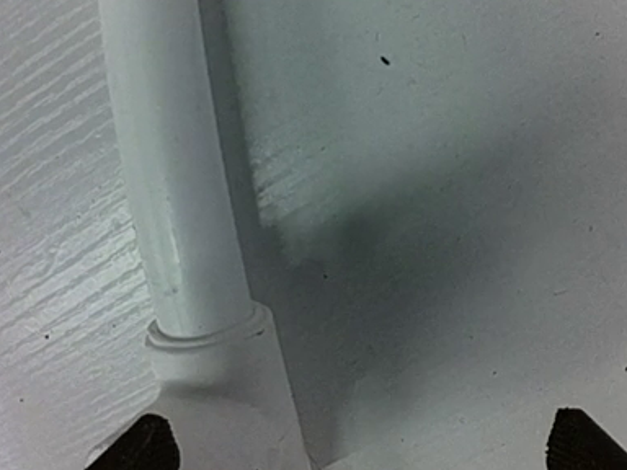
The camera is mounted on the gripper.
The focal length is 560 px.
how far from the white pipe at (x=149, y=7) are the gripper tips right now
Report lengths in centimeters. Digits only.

10.7

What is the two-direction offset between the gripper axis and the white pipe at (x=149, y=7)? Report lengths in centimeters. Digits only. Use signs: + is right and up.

(-5.3, 6.5)

